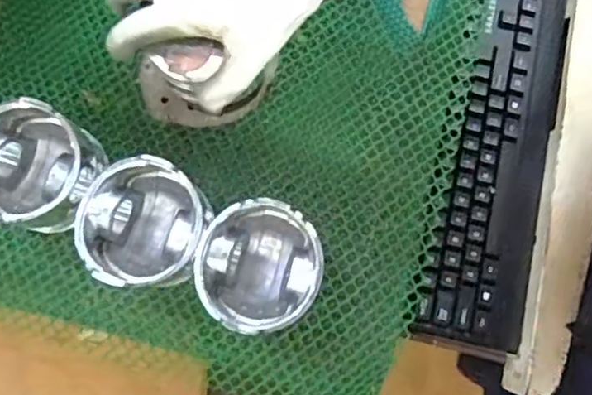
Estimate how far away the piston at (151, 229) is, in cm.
48.4
